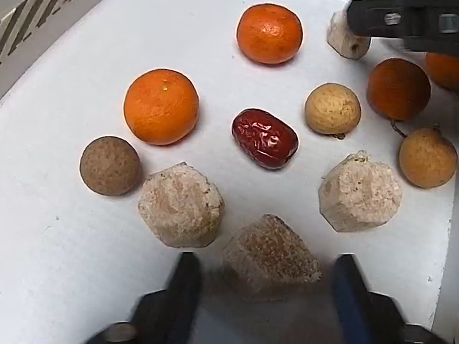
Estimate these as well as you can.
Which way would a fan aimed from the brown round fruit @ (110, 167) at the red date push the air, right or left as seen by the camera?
right
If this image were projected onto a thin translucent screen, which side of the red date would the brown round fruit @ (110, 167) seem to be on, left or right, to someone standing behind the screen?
right
